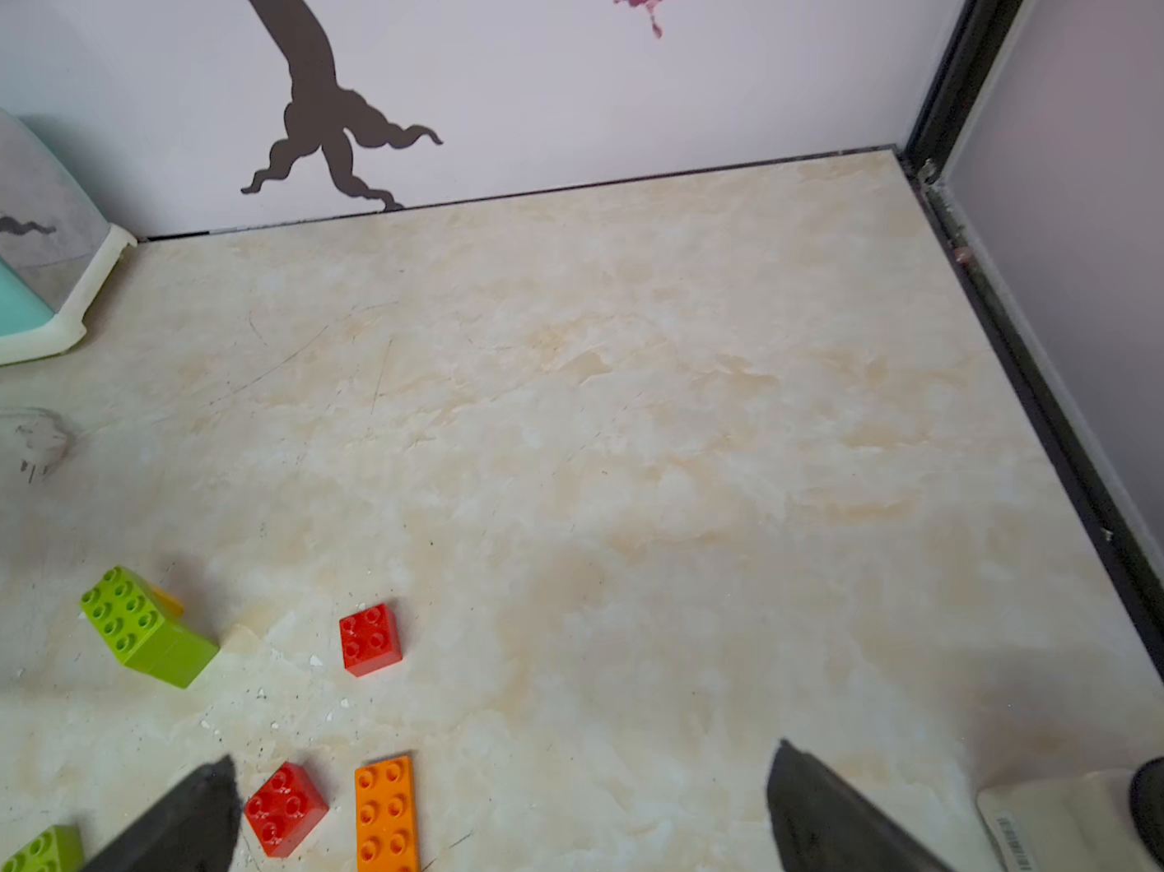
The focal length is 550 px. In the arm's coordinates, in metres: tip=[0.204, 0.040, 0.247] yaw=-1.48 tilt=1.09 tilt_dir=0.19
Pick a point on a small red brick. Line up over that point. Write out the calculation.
Small red brick: at (286, 807)
Spot straight below the gripper: (583, 863)
Error right in the picture ≈ -0.159 m
Error up in the picture ≈ 0.023 m
Picture right, in the arm's axes = (cos(yaw), sin(yaw)) = (cos(-1.48), sin(-1.48)) = (0.091, -0.996)
Picture up, in the arm's axes = (-sin(yaw), cos(yaw)) = (0.996, 0.091)
Move = error right × picture right + error up × picture up = -0.159 × (0.091, -0.996) + 0.023 × (0.996, 0.091) = (0.008, 0.160) m
Goal = tip + move = (0.204, 0.040) + (0.008, 0.160) = (0.212, 0.200) m
Distance to move = √(0.008² + 0.160²) = 0.160 m
Lined up before moving (within 0.02 m)? 0.160 ≥ 0.02, so no
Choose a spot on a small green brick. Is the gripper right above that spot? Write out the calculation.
Small green brick: at (45, 861)
Spot straight below the gripper: (583, 863)
Error right in the picture ≈ -0.302 m
Error up in the picture ≈ -0.002 m
Picture right, in the arm's axes = (cos(yaw), sin(yaw)) = (cos(-1.48), sin(-1.48)) = (0.091, -0.996)
Picture up, in the arm's axes = (-sin(yaw), cos(yaw)) = (0.996, 0.091)
Move = error right × picture right + error up × picture up = -0.302 × (0.091, -0.996) + (-0.002) × (0.996, 0.091) = (-0.029, 0.301) m
Goal = tip + move = (0.204, 0.040) + (-0.029, 0.301) = (0.175, 0.341) m
Distance to move = √((-0.029)² + 0.301²) = 0.302 m
Lined up (within 0.02 m)? 0.302 ≥ 0.02, so no
